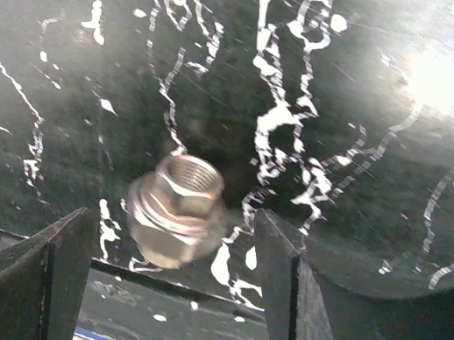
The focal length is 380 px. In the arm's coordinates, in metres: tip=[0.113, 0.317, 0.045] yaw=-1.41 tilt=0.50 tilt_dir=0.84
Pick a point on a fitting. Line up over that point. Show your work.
Fitting: at (174, 203)
Spot straight below the gripper: (172, 217)
Error right in the image ≈ 0.003 m
Error up in the image ≈ 0.010 m
Image right, in the arm's axes = (cos(yaw), sin(yaw)) = (cos(-1.41), sin(-1.41)) = (0.160, -0.987)
Image up, in the arm's axes = (-sin(yaw), cos(yaw)) = (0.987, 0.160)
Move = error right * image right + error up * image up = 0.003 * (0.160, -0.987) + 0.010 * (0.987, 0.160) = (0.010, -0.001) m
New position = tip + move = (0.113, 0.317) + (0.010, -0.001) = (0.123, 0.316) m
Length of the move = sqrt(0.010^2 + (-0.001)^2) = 0.010 m
Lined up before moving (within 0.02 m)? 0.010 < 0.02, so yes
